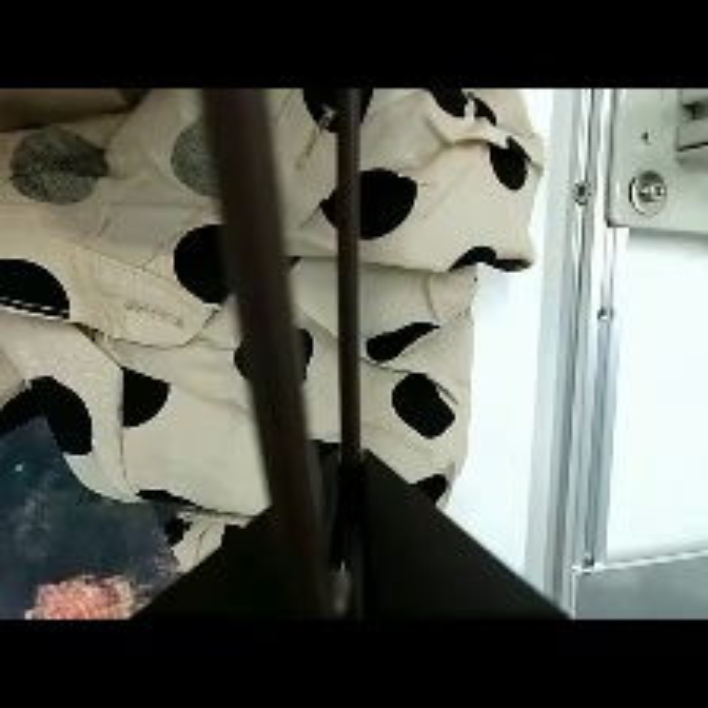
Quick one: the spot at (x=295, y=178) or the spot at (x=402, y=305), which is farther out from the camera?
The spot at (x=402, y=305)
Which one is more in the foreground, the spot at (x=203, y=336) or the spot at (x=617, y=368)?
The spot at (x=203, y=336)
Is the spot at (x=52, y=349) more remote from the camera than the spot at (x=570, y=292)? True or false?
False
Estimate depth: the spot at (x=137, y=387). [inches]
9.7 inches
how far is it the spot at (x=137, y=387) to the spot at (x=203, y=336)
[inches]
1.1 inches
